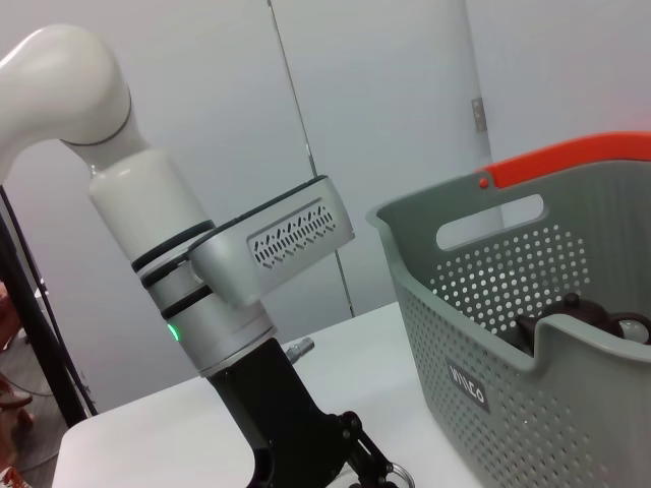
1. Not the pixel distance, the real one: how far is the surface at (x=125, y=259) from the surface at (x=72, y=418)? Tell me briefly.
It's about 52.3 cm.
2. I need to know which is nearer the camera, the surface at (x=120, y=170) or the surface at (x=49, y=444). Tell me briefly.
The surface at (x=120, y=170) sits closer.
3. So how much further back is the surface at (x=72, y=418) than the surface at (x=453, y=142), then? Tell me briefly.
It's 33.2 cm deeper.
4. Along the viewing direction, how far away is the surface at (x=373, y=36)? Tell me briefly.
80.6 cm.
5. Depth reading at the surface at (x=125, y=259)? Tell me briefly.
About 83.3 cm from the camera.
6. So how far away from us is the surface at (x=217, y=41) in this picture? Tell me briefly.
Roughly 77.9 cm from the viewpoint.
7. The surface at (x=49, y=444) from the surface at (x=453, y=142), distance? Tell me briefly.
Close to 199.7 cm.
